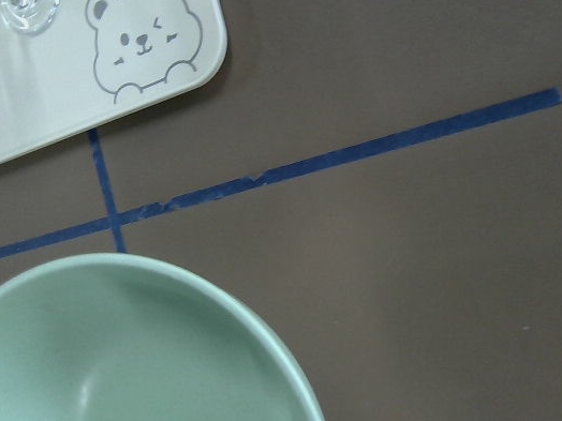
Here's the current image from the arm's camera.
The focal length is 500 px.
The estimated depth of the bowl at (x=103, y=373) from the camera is 19.2 cm.
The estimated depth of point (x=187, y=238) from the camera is 37.5 cm.
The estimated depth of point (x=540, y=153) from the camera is 27.5 cm.
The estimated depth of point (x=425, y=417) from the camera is 31.4 cm.
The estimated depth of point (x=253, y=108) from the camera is 34.4 cm.
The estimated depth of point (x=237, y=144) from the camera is 35.1 cm.
